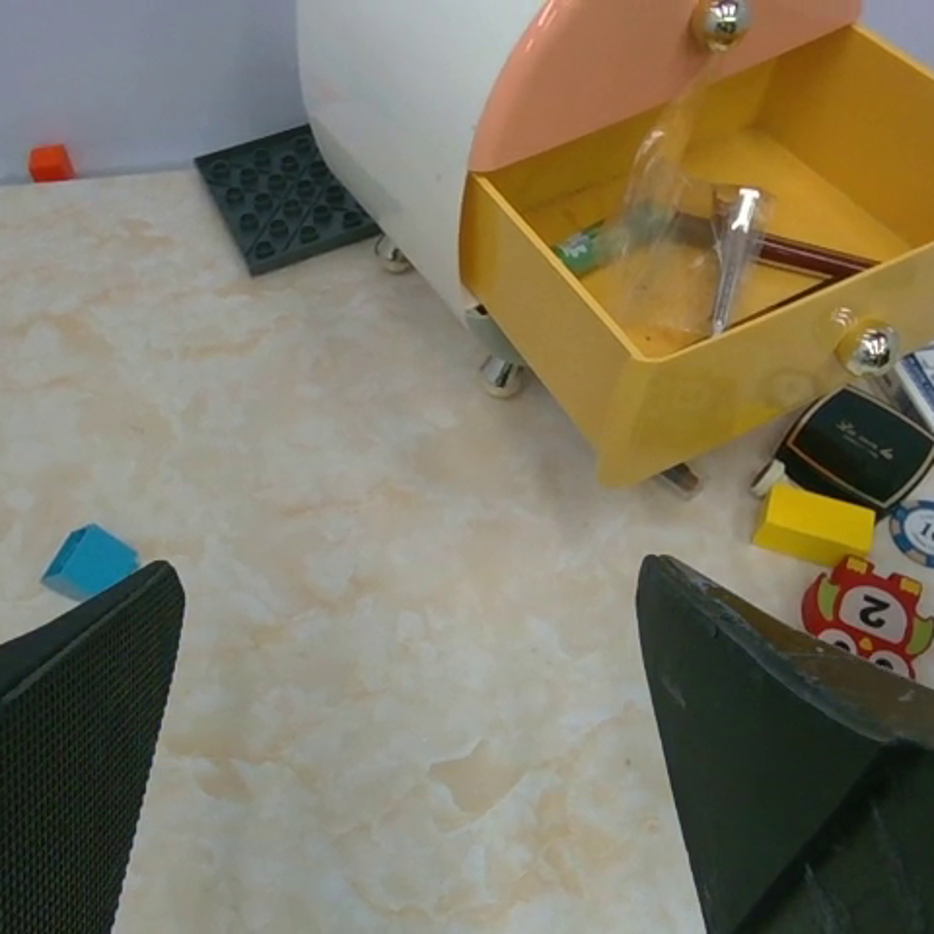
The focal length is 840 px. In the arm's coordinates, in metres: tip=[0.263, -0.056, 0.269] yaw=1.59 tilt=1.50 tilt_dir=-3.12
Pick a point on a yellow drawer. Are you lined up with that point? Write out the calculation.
Yellow drawer: at (913, 183)
Where the gripper would land, going straight down: (435, 867)
Offset right in the picture ≈ 0.235 m
Offset up in the picture ≈ 0.272 m
Picture right, in the arm's axes = (cos(yaw), sin(yaw)) = (cos(1.59), sin(1.59)) = (-0.019, 1.000)
Picture up, in the arm's axes = (-sin(yaw), cos(yaw)) = (-1.000, -0.019)
Move = offset right · picture right + offset up · picture up = 0.235 · (-0.019, 1.000) + 0.272 · (-1.000, -0.019) = (-0.276, 0.230) m
New position = tip + move = (0.263, -0.056) + (-0.276, 0.230) = (-0.013, 0.174) m
Length of the move = √((-0.276)² + 0.230²) = 0.359 m
Lined up (within 0.02 m)? 0.359 ≥ 0.02, so no
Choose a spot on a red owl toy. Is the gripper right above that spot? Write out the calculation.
Red owl toy: at (861, 613)
Where the gripper would land, going straight down: (435, 867)
Offset right in the picture ≈ 0.202 m
Offset up in the picture ≈ 0.103 m
Picture right, in the arm's axes = (cos(yaw), sin(yaw)) = (cos(1.59), sin(1.59)) = (-0.019, 1.000)
Picture up, in the arm's axes = (-sin(yaw), cos(yaw)) = (-1.000, -0.019)
Move = offset right · picture right + offset up · picture up = 0.202 · (-0.019, 1.000) + 0.103 · (-1.000, -0.019) = (-0.107, 0.200) m
New position = tip + move = (0.263, -0.056) + (-0.107, 0.200) = (0.156, 0.144) m
Length of the move = √((-0.107)² + 0.200²) = 0.227 m
Lined up (within 0.02 m)? 0.227 ≥ 0.02, so no
